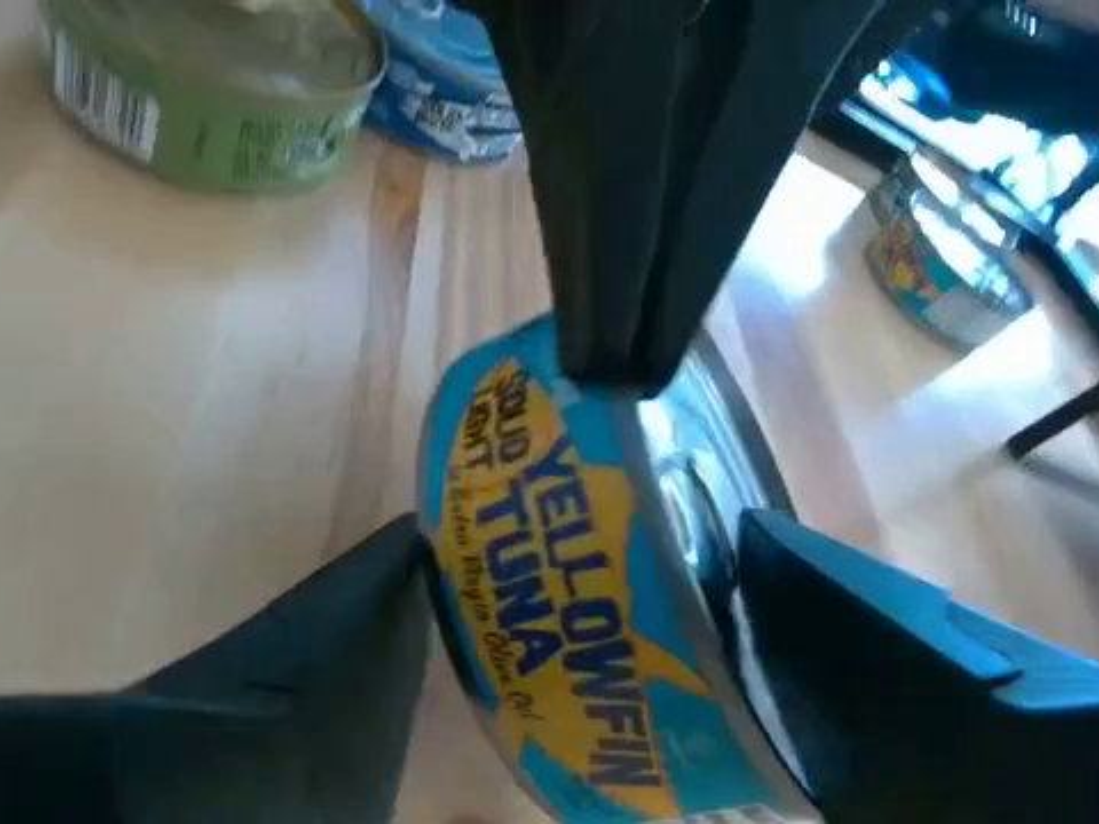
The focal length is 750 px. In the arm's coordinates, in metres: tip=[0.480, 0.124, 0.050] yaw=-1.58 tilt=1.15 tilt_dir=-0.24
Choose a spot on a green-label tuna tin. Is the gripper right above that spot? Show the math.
Green-label tuna tin: pixel (220, 88)
Spot straight below the gripper: (600, 542)
Gap right in the image ~ -0.081 m
Gap up in the image ~ 0.112 m
Image right, in the arm's axes = (cos(yaw), sin(yaw)) = (cos(-1.58), sin(-1.58)) = (-0.009, -1.000)
Image up, in the arm's axes = (-sin(yaw), cos(yaw)) = (1.000, -0.009)
Move = gap right * image right + gap up * image up = -0.081 * (-0.009, -1.000) + 0.112 * (1.000, -0.009) = (0.113, 0.080) m
Target = tip + move = (0.480, 0.124) + (0.113, 0.080) = (0.593, 0.204) m
Length of the move = sqrt(0.113**2 + 0.080**2) = 0.138 m
Lined up (within 0.02 m)? 0.138 >= 0.02, so no
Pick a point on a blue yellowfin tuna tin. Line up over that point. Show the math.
Blue yellowfin tuna tin: pixel (587, 488)
Spot straight below the gripper: (600, 542)
Gap right in the image ~ -0.017 m
Gap up in the image ~ -0.012 m, after correcting for the viewing angle (in raw pixels, the point is above the landing spot)
Image right, in the arm's axes = (cos(yaw), sin(yaw)) = (cos(-1.58), sin(-1.58)) = (-0.009, -1.000)
Image up, in the arm's axes = (-sin(yaw), cos(yaw)) = (1.000, -0.009)
Move = gap right * image right + gap up * image up = -0.017 * (-0.009, -1.000) + (-0.012) * (1.000, -0.009) = (-0.012, 0.017) m
Target = tip + move = (0.480, 0.124) + (-0.012, 0.017) = (0.468, 0.141) m
Length of the move = sqrt((-0.012)**2 + 0.017**2) = 0.021 m
Lined up already (within 0.02 m)? 0.021 >= 0.02, so no
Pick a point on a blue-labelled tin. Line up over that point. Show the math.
Blue-labelled tin: pixel (445, 113)
Spot straight below the gripper: (600, 542)
Gap right in the image ~ -0.026 m
Gap up in the image ~ 0.173 m
Image right, in the arm's axes = (cos(yaw), sin(yaw)) = (cos(-1.58), sin(-1.58)) = (-0.009, -1.000)
Image up, in the arm's axes = (-sin(yaw), cos(yaw)) = (1.000, -0.009)
Move = gap right * image right + gap up * image up = -0.026 * (-0.009, -1.000) + 0.173 * (1.000, -0.009) = (0.173, 0.024) m
Target = tip + move = (0.480, 0.124) + (0.173, 0.024) = (0.653, 0.148) m
Length of the move = sqrt(0.173**2 + 0.024**2) = 0.175 m
Lined up already (within 0.02 m)? 0.175 >= 0.02, so no
